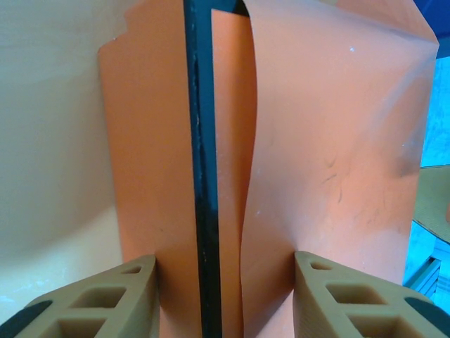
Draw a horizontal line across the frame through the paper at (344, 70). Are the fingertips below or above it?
below
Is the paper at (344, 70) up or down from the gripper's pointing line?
up
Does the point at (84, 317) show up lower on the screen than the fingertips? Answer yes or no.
yes
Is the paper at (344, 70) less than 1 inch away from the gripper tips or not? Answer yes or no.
no
